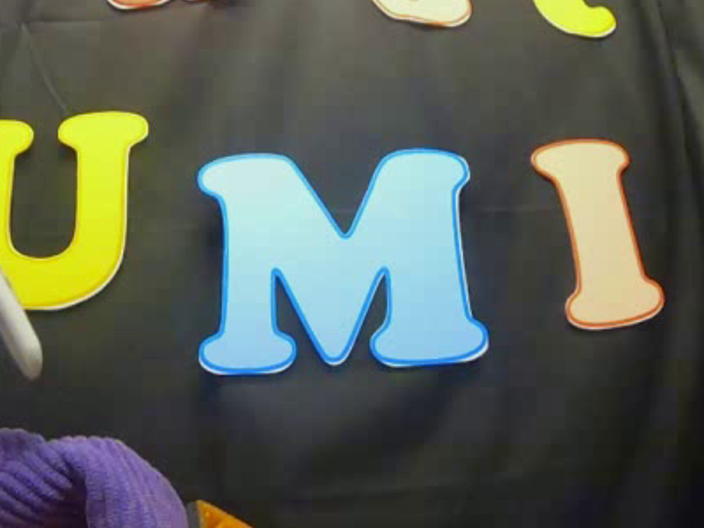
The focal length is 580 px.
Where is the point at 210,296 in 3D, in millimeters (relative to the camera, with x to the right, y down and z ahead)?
(-169, 45, 661)

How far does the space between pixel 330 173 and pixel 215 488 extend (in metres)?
0.468

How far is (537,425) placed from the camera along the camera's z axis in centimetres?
69.9

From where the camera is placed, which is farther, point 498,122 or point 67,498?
point 498,122

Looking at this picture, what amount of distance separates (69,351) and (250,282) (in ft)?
0.803

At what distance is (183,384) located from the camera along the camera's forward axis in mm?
636

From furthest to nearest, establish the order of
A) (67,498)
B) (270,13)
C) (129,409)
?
1. (270,13)
2. (129,409)
3. (67,498)

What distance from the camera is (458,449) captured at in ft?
2.227

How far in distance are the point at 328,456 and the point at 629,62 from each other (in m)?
0.845

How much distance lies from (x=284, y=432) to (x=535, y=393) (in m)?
0.332

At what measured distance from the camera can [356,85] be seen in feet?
2.455

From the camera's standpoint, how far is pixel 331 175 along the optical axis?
71.6cm

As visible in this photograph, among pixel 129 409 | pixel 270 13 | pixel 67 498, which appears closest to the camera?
pixel 67 498

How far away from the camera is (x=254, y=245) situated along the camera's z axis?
2.235 ft

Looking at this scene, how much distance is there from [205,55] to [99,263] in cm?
36.3

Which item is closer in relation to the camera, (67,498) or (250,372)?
(67,498)

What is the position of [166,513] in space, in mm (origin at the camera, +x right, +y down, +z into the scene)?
(-38, 65, 111)

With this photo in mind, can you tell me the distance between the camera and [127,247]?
0.652 metres

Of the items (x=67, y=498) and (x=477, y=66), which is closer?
(x=67, y=498)

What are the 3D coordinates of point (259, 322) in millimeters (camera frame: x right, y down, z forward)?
(-109, 80, 665)

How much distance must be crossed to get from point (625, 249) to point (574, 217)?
0.100 metres

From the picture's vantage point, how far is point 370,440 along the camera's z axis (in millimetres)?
664

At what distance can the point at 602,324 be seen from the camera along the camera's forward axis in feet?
2.403
